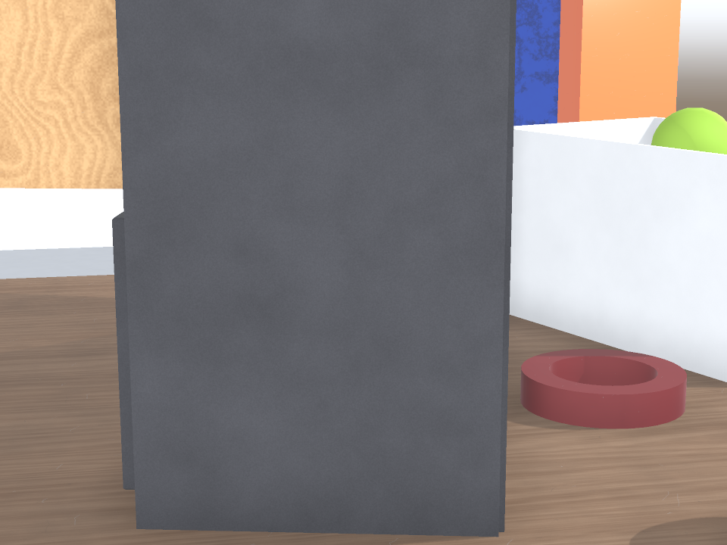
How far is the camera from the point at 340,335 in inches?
26.17

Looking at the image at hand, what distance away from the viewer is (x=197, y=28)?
0.637 m

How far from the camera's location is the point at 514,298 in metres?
1.166

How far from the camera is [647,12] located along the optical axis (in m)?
2.777

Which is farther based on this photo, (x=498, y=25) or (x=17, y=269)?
(x=17, y=269)

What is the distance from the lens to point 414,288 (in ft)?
2.157

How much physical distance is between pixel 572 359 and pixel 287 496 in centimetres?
32.7

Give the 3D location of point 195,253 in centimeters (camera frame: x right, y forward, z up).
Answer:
(-8.7, 66.0, 1.0)

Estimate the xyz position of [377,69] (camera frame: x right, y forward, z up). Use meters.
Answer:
(0.007, 0.636, 0.101)

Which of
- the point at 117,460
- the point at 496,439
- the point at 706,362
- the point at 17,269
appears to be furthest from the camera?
the point at 17,269

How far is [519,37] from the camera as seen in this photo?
2.980m

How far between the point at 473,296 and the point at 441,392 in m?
0.054

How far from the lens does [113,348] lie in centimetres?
105.9

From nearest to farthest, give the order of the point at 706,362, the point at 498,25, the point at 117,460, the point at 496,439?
1. the point at 498,25
2. the point at 496,439
3. the point at 117,460
4. the point at 706,362

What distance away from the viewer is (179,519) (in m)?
0.691

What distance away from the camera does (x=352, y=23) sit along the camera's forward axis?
0.632 meters

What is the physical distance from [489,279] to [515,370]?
1.154ft

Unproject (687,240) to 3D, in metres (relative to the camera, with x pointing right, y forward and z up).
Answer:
(0.249, 0.979, 0.025)

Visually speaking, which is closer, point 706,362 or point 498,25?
point 498,25

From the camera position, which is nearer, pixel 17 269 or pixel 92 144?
pixel 92 144

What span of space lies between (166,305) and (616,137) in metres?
0.683

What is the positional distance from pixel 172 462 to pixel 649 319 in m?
0.479

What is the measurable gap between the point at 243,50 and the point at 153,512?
252mm
